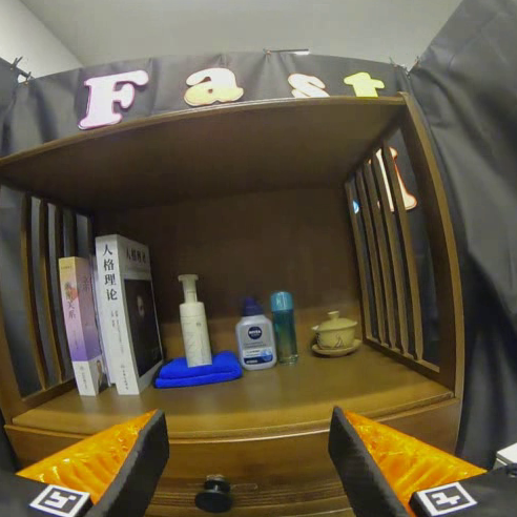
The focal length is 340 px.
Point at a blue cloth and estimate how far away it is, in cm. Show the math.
Position in the image: (178, 376)
Endpoints: (157, 375), (239, 364)
Size in the image = sqrt((239 - 157)^2 + (375 - 364)^2) = 83 px
Real size: about 12.5 cm
Distance from the camera = focal length * real size / size in the image = 340 * 12.5 / 83 = 51.2 cm
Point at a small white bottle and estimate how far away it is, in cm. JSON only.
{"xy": [191, 308], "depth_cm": 55.5}
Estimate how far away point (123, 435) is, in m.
0.12
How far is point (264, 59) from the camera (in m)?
1.58
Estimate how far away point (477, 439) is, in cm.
86.2
